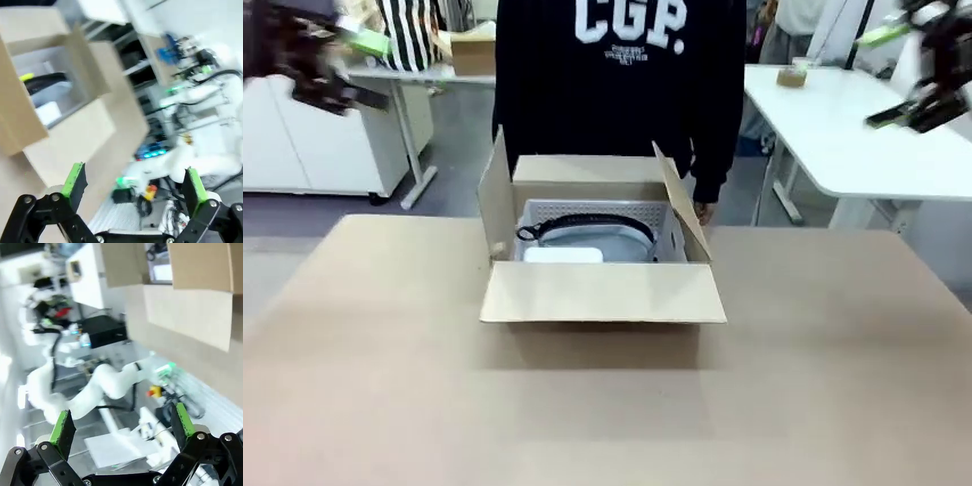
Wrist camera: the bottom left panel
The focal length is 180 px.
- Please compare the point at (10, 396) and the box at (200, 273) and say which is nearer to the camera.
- The box at (200, 273)
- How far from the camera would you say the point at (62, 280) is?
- 527.3 centimeters
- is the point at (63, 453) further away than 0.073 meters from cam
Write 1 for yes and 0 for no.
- 1
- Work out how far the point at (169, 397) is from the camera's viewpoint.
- 109.1 centimeters
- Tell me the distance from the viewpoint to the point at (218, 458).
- 8.8 centimeters
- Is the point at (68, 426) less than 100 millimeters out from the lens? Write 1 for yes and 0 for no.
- 0
